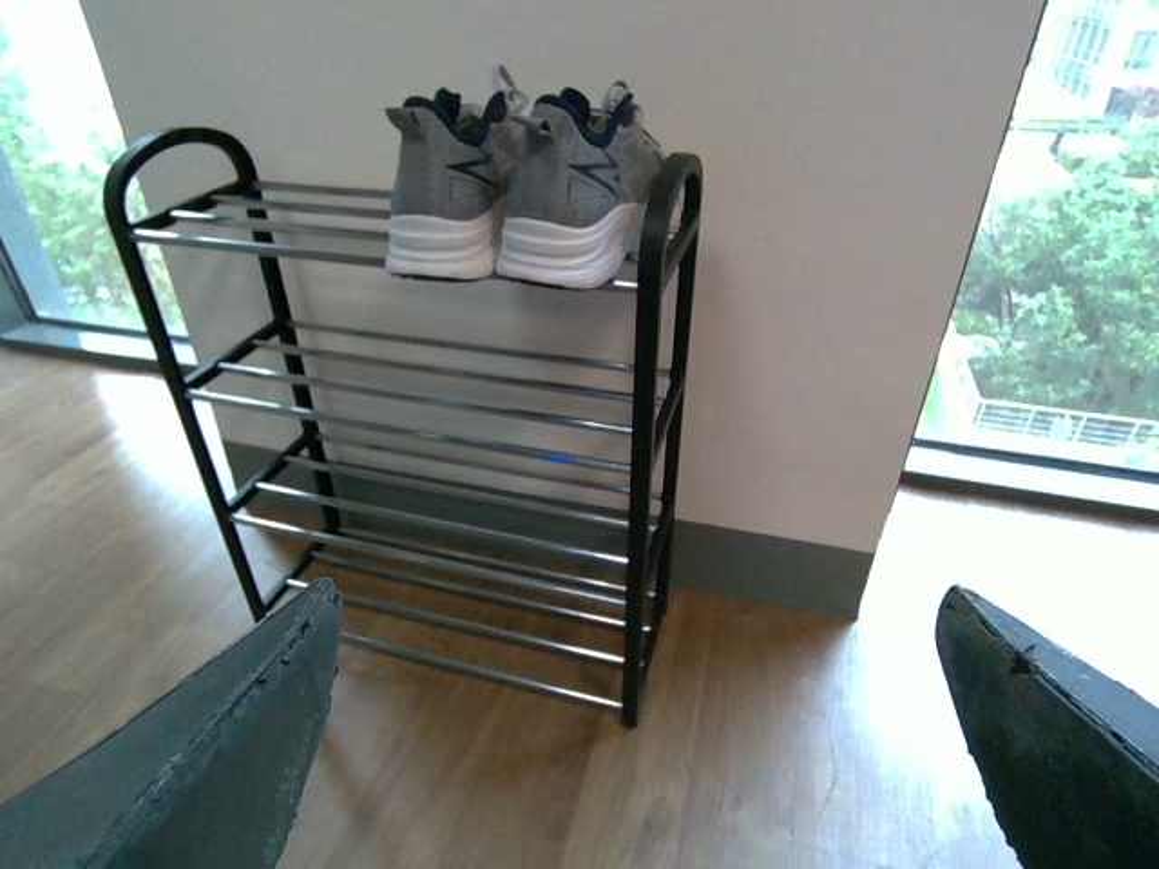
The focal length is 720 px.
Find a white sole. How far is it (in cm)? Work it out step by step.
Location: (428, 245)
Opposite edges: (390, 243), (497, 243)
Size in pixels = 497 - 390 = 107 px
Real size: about 8.4 cm
Distance = focal length * real size / size in pixels = 720 * 8.4 / 107 = 56.5 cm
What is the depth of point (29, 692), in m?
0.865
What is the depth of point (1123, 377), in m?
1.035
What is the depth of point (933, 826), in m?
0.699
